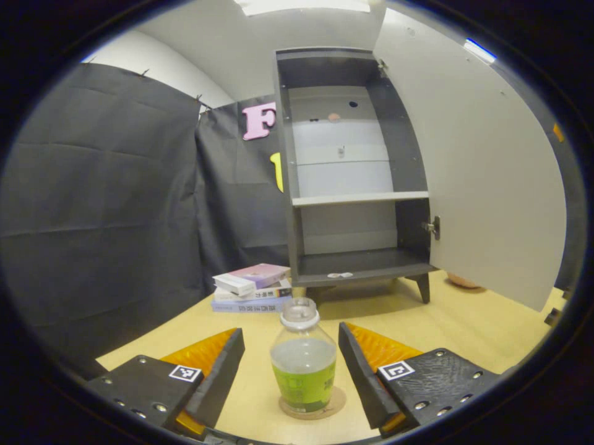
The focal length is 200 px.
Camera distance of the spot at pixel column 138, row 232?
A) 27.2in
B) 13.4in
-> A
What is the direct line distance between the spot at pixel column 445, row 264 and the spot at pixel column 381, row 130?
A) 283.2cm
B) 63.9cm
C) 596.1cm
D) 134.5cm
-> B
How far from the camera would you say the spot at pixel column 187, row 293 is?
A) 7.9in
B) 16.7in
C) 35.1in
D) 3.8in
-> C
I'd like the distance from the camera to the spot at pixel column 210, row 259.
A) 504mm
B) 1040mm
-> B
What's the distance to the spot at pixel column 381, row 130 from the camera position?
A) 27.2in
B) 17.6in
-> A
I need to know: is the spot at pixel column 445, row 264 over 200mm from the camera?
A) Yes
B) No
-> A
